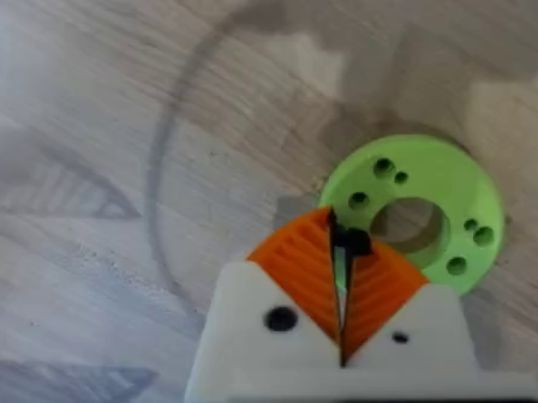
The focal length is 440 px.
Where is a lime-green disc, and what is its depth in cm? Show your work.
Pixel: (405, 166)
Edge pixels: (350, 155), (499, 248)
Span in the image = √((499 − 350)² + (248 − 155)²) = 176 px
Real span ≈ 8.0 cm
Depth = focal length × real span ÷ span in the image = 440 × 8.0 ÷ 176 = 20.0 cm
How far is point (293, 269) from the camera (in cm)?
17.0
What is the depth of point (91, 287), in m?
0.24
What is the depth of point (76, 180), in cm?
22.0
